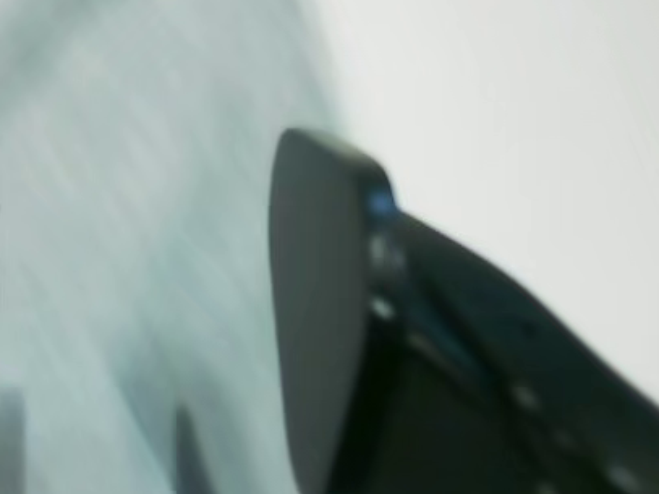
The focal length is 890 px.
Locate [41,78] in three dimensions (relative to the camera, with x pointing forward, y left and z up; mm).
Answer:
(248, 84, 49)

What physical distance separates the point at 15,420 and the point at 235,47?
12.5cm

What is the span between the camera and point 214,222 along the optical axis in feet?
0.827

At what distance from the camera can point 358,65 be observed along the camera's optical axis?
270 millimetres

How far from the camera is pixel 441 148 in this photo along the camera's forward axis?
0.271 meters

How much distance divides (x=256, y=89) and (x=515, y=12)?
0.084 m

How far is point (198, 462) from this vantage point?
0.785 ft

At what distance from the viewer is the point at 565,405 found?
0.070 meters

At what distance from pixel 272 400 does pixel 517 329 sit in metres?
0.175

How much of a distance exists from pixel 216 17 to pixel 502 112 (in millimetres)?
90

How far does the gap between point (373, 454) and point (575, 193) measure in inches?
7.88

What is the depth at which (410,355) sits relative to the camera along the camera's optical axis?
0.265ft

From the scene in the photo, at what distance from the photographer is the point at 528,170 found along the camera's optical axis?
0.276m

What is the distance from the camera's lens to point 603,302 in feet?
0.894

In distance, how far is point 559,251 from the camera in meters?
0.273

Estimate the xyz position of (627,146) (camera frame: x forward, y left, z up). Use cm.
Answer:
(28.4, -8.6, 3.0)

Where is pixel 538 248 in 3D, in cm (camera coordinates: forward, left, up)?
(27.2, -5.8, 0.0)
